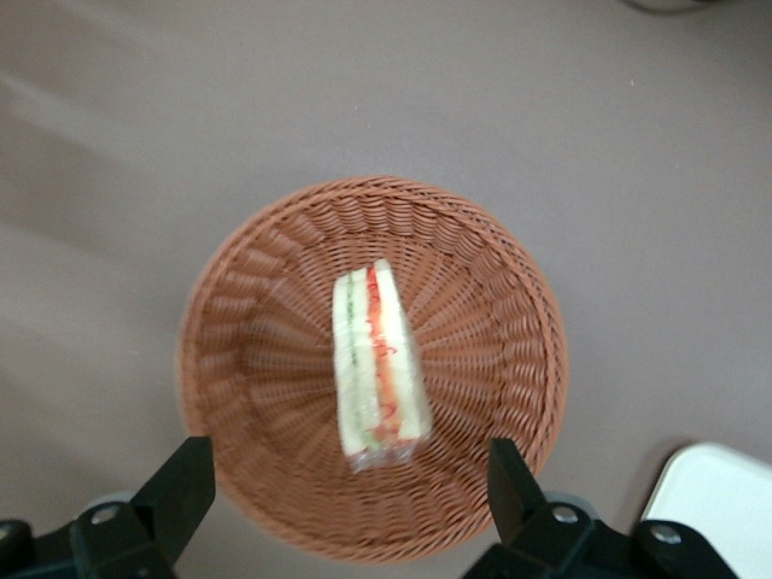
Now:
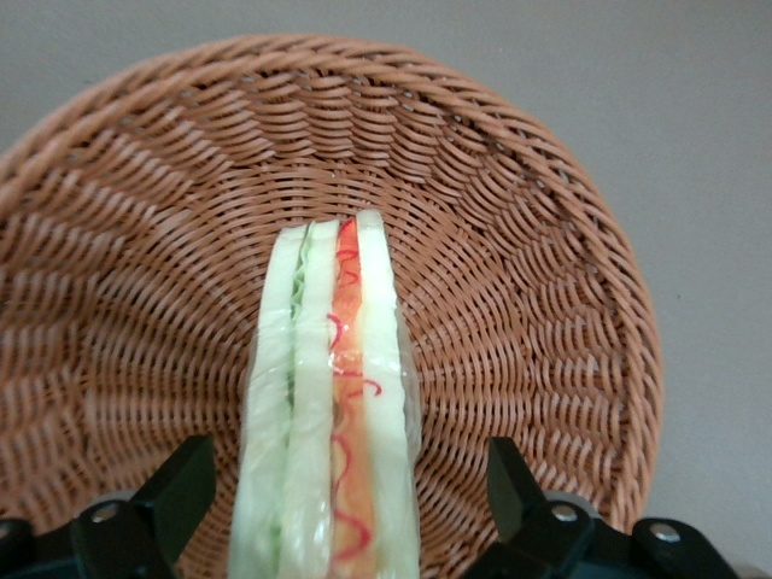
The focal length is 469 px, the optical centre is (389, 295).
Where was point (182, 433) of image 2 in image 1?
[302, 399]
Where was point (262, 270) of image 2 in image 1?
[330, 302]
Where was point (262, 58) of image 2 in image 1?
[311, 199]
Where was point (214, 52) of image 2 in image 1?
[288, 201]
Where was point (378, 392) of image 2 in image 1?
[394, 352]
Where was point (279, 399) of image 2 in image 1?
[349, 362]
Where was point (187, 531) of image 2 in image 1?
on the gripper
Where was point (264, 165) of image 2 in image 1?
[321, 244]
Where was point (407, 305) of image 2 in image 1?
[414, 307]
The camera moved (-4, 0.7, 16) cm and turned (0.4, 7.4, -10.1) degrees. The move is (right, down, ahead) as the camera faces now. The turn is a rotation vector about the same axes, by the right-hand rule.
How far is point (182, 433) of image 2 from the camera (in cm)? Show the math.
Match in image 1: (302, 399)
Lens distortion: small
With the camera's turn undone = (302, 399) rotated by (-0.4, -7.4, 10.1) degrees = (219, 383)
Shift in y = 383 − 433 = -50 px
Pixels from centre = 383 − 295 = 88 px
Depth = (focal length × move down − pixels from centre × move ahead) ÷ shift = (469 × 0.7 − 88 × 16) ÷ (-50) = (328.3 − 1408) ÷ (-50) = -1079.7 ÷ (-50) = 21.6 cm
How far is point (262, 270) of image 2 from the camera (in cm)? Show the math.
Match in image 1: (330, 302)
Lens distortion: small
With the camera's turn undone = (330, 302) rotated by (-0.4, -7.4, 10.1) degrees = (267, 289)
Shift in y = 289 − 270 = 19 px
Pixels from centre = 289 − 295 = -6 px
Depth = (focal length × move down − pixels from centre × move ahead) ÷ shift = (469 × 0.7 − (-6) × 16) ÷ 19 = (328.3 − (-96)) ÷ 19 = 424.3 ÷ 19 = 22.3 cm
